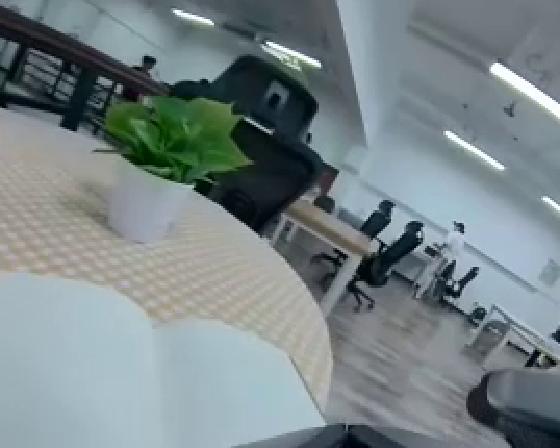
What's the range from the camera to the surface at <402, 382>, in centimetres? Reply in plain English. The z-distance from the camera to the surface at <402, 382> is 204 cm.
How much distance separates the camera from the surface at <373, 26>, in centimetres? Reply in plain English. The camera is separated from the surface at <373, 26> by 289 cm.
Looking at this photo, what's the depth of the surface at <490, 394>, in centimetres? Reply in plain English. The distance from the camera to the surface at <490, 394> is 13 cm.
Report the point-to-point distance between the surface at <508, 246> and the surface at <373, 26>. Measure in centimetres. Reply in plain English. Straight-line distance, the surface at <508, 246> to the surface at <373, 26>: 409 cm.
Check if the surface at <525, 17> is closer to camera than the surface at <554, 274>. Answer yes or no. yes
